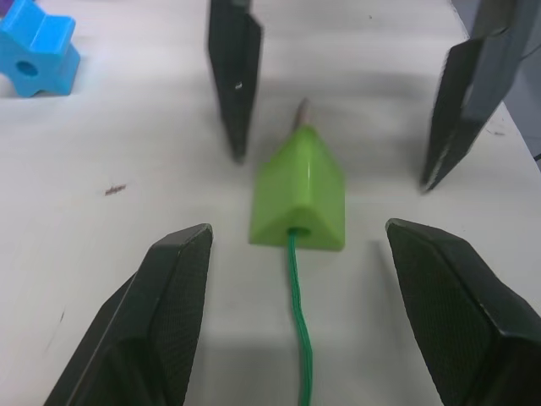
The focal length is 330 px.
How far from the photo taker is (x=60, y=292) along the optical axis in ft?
0.33

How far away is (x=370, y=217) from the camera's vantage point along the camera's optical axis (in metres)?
0.12

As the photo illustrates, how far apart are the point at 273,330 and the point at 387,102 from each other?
0.11m

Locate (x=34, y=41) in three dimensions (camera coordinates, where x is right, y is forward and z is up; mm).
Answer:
(-98, 136, 66)

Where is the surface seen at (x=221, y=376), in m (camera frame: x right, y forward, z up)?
(-0.013, 0.088, -0.047)

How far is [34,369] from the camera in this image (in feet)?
0.29

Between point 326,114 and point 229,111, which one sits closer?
point 229,111

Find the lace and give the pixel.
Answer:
[298,292]

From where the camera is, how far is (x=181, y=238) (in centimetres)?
7.8

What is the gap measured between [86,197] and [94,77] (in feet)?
0.23

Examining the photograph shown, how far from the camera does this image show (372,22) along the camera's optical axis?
0.607 ft

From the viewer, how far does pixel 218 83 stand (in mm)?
117

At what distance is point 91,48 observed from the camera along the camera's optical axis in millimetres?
171

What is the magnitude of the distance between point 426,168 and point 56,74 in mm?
157

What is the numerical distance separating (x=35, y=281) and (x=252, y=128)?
0.307ft

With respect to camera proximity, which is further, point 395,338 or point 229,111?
point 229,111

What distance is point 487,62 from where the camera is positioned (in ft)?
0.32

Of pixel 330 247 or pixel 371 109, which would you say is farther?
pixel 371 109
